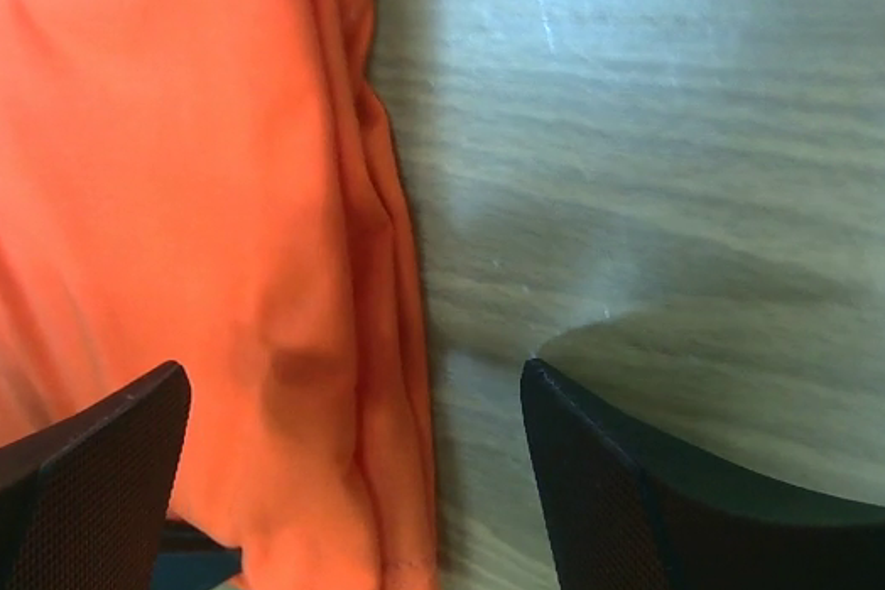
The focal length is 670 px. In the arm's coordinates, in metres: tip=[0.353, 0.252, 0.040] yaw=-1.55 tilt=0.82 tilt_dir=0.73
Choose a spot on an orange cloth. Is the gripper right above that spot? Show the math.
Orange cloth: at (124, 139)
Going straight down, the gripper lands at: (384, 356)
Error right in the picture ~ -0.081 m
Error up in the picture ~ 0.049 m
Picture right, in the arm's axes = (cos(yaw), sin(yaw)) = (cos(-1.55), sin(-1.55)) = (0.021, -1.000)
Picture up, in the arm's axes = (-sin(yaw), cos(yaw)) = (1.000, 0.021)
Move = error right * picture right + error up * picture up = -0.081 * (0.021, -1.000) + 0.049 * (1.000, 0.021) = (0.047, 0.082) m
Goal = tip + move = (0.353, 0.252) + (0.047, 0.082) = (0.400, 0.334) m
Distance to move = sqrt(0.047**2 + 0.082**2) = 0.095 m
Lined up (within 0.02 m)? 0.095 >= 0.02, so no
